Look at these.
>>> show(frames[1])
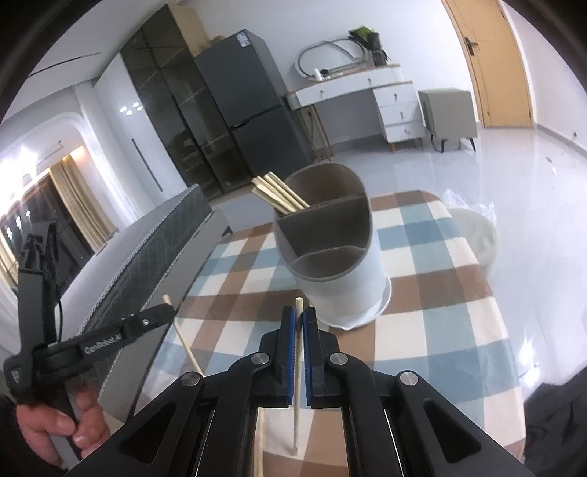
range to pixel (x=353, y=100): 170.8 centimetres
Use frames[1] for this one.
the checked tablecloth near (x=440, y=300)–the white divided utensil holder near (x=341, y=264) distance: 14.9 centimetres
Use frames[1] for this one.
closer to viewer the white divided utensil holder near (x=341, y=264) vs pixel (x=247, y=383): pixel (x=247, y=383)
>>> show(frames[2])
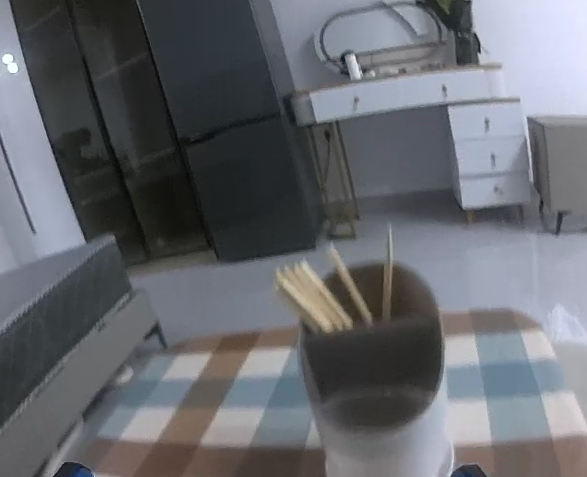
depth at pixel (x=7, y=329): 78.7 centimetres
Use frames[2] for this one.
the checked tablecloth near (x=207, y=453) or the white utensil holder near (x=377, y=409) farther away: the checked tablecloth
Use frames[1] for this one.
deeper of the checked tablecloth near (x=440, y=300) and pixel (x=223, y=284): pixel (x=223, y=284)
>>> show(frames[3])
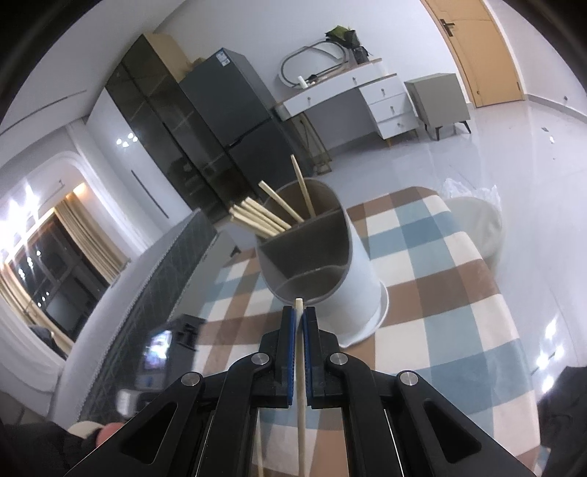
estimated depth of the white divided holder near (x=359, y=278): 21.0 centimetres
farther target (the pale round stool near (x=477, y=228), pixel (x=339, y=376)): the pale round stool near (x=477, y=228)
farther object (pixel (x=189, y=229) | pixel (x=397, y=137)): pixel (x=397, y=137)
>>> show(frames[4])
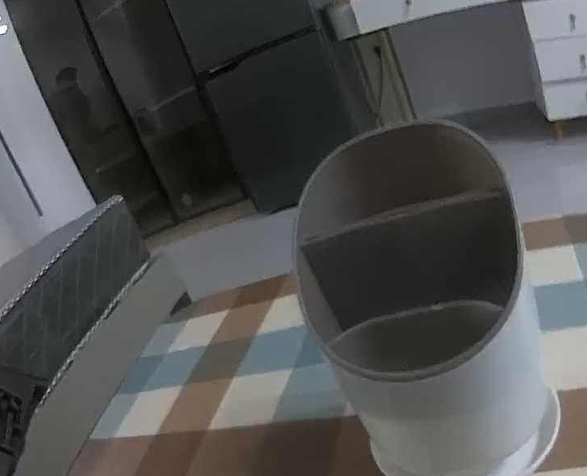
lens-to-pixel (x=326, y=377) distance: 38.1 centimetres
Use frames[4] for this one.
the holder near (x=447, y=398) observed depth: 19.3 centimetres
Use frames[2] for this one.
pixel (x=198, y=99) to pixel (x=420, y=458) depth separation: 152.0 centimetres
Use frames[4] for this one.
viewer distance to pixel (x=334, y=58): 172.8 centimetres
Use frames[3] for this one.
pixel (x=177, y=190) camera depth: 206.8 centimetres
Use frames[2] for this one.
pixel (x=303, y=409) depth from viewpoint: 44.8 centimetres
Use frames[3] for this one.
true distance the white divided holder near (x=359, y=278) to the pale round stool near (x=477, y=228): 46.6 centimetres
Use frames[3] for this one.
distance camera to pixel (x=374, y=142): 180.6 centimetres
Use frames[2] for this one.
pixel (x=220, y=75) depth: 174.5 centimetres
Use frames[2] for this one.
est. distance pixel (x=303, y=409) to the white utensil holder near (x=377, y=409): 18.8 centimetres
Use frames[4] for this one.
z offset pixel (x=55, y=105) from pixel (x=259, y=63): 39.5 centimetres
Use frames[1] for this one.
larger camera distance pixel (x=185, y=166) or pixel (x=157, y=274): pixel (x=185, y=166)
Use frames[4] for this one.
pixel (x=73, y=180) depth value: 230.8 centimetres
